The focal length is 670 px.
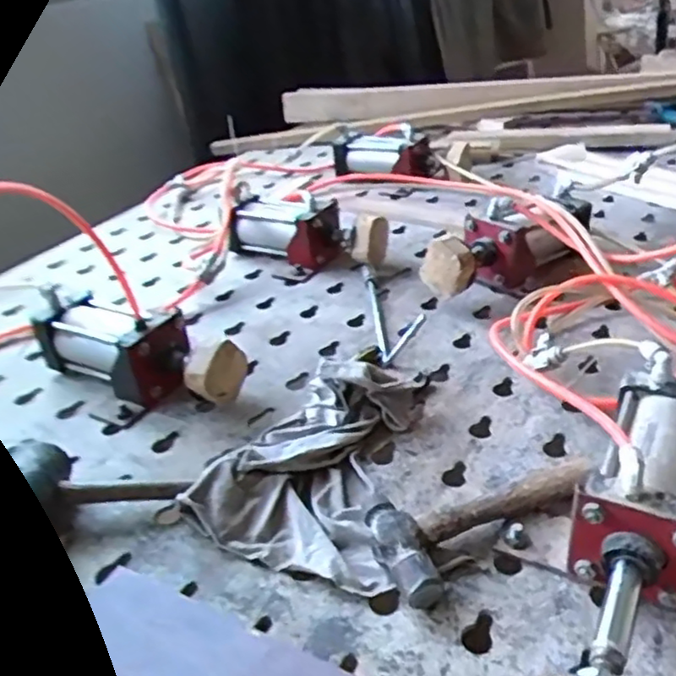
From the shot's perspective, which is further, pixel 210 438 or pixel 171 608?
pixel 210 438

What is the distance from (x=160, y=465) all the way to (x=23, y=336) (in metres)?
0.457

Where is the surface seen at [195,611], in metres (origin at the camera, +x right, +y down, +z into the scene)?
(-0.124, 0.238, 0.584)

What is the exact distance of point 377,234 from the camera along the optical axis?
1.143 meters

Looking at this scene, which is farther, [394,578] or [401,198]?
[401,198]

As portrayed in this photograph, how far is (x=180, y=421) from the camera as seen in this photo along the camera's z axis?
872mm

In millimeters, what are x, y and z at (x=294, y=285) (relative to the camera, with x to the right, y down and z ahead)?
(-77, -93, 1185)

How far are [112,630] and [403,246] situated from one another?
0.890 meters

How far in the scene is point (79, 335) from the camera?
93.7 cm

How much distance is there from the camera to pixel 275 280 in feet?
3.968

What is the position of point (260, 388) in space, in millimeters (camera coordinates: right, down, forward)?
(-107, 69, 927)

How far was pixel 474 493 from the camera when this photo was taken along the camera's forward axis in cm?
72.3

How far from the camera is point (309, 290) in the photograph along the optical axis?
115.9 cm

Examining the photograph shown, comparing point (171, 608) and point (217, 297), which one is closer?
point (171, 608)

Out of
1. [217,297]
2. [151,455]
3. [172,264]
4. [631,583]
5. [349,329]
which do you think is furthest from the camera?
[172,264]

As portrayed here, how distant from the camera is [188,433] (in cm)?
85.5

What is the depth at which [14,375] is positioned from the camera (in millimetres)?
1028

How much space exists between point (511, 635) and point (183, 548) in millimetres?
330

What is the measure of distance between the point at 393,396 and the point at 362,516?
177 mm

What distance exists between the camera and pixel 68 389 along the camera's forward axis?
973 millimetres

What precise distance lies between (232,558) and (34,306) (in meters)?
0.823

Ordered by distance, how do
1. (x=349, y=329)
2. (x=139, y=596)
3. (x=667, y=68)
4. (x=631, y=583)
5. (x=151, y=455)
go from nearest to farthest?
(x=631, y=583) < (x=139, y=596) < (x=151, y=455) < (x=349, y=329) < (x=667, y=68)

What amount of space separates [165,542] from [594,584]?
42.2cm
